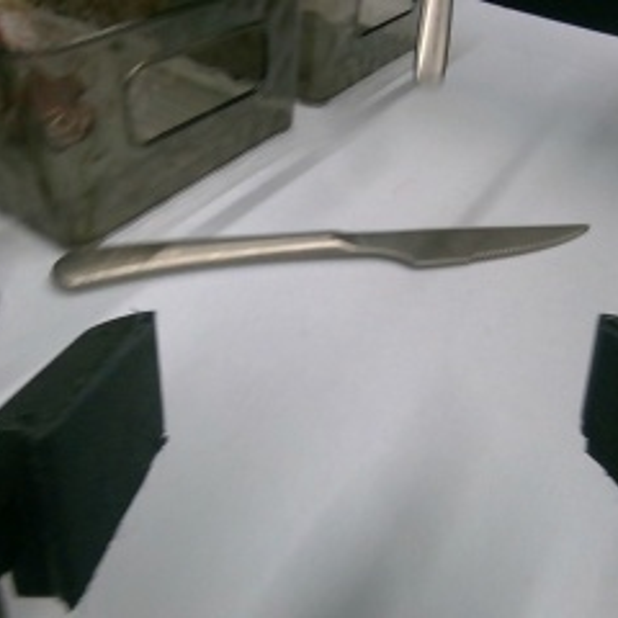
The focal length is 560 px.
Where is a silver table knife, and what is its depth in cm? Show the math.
Location: (320, 245)
Edges: (52, 269), (581, 236)
Span in pixels = √((581 - 52)² + (269 - 236)²) = 530 px
True span ≈ 22.7 cm
Distance = focal length × true span / span in pixels = 560 × 22.7 / 530 = 24.0 cm
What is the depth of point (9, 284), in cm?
20.0
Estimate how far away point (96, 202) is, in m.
0.210
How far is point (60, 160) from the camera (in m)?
0.189
